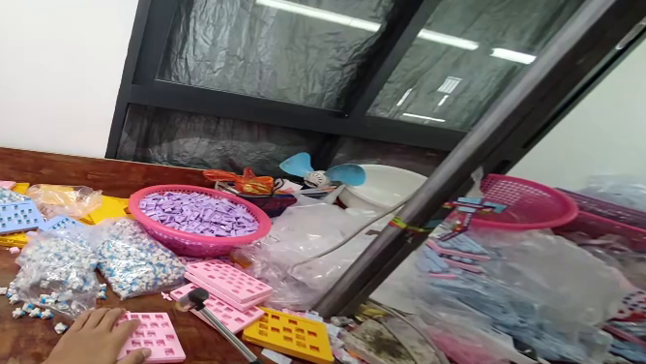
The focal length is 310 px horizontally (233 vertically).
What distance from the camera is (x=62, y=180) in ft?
2.309

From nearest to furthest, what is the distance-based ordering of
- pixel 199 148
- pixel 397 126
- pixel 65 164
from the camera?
pixel 65 164
pixel 199 148
pixel 397 126

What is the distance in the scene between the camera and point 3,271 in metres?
0.357

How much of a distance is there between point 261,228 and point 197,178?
1.129ft

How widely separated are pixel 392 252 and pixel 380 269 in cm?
5.2

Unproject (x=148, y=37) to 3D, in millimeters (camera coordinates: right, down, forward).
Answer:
(-380, -499, 732)

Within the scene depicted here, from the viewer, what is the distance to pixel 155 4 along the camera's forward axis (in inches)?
29.03

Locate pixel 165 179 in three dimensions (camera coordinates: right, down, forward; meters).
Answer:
(-0.418, -0.023, 0.901)

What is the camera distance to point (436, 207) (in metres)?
0.627

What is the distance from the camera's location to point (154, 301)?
49.6cm

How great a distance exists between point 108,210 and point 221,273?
0.372 metres

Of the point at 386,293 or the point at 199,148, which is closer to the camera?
the point at 386,293

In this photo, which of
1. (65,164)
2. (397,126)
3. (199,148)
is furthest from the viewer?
(397,126)

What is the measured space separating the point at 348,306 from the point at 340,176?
20.81 inches

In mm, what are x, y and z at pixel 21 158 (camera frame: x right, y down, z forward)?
(-735, -109, 602)

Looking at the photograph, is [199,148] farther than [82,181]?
Yes

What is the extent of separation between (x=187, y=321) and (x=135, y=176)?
1.928 feet

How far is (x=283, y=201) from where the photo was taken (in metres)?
0.981

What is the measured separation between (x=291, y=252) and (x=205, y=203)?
0.911 feet

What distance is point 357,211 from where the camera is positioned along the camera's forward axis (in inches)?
45.30

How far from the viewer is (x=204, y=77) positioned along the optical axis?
0.971 m

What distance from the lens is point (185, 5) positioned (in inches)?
35.29
